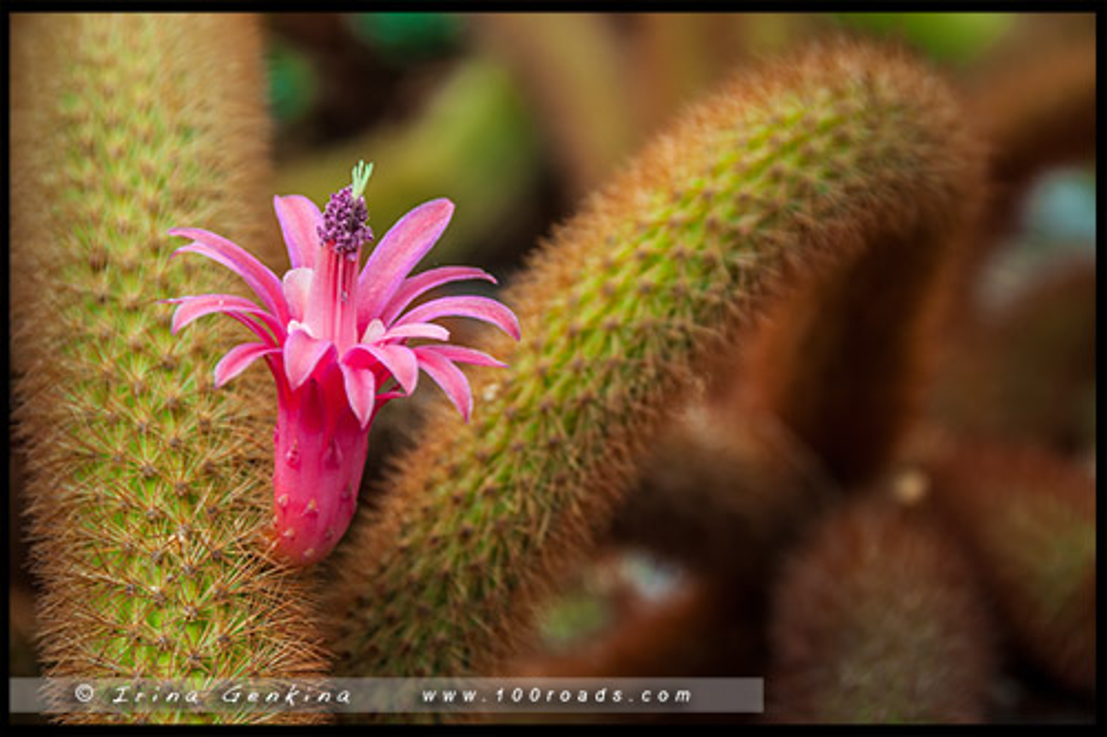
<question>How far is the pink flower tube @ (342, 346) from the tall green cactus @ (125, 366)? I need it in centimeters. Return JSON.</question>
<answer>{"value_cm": 3.7}</answer>
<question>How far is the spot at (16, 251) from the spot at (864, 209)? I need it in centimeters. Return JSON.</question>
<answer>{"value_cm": 13.1}</answer>
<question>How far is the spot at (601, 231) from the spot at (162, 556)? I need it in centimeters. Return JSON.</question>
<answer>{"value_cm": 8.1}</answer>
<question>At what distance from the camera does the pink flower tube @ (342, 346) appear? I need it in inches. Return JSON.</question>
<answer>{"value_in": 9.3}</answer>
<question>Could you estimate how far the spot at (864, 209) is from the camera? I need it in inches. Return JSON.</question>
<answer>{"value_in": 11.0}</answer>
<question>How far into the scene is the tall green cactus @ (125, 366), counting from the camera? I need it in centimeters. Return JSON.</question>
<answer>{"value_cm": 25.3}</answer>
